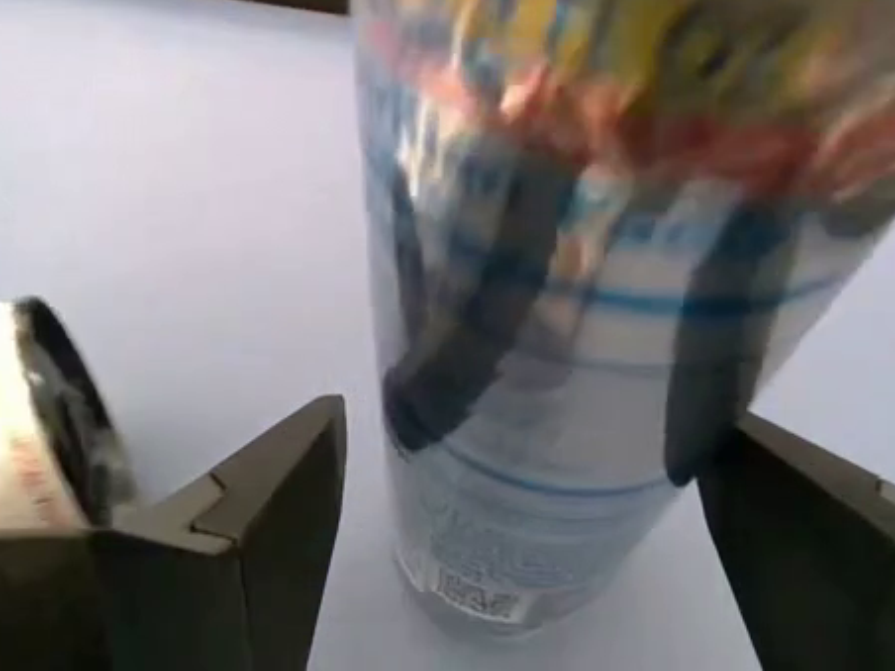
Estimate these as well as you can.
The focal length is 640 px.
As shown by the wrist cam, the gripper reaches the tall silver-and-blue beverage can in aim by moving up.
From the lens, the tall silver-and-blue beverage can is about 66mm away.
